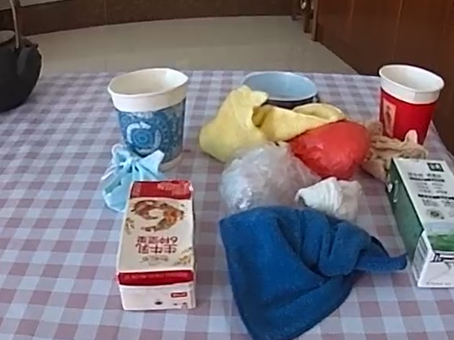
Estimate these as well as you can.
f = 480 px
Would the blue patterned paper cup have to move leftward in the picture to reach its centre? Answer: No
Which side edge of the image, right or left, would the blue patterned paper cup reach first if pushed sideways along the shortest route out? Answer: Left
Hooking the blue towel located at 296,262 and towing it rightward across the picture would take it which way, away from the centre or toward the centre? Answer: Away from the centre
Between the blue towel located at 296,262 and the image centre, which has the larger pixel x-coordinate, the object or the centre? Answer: The object
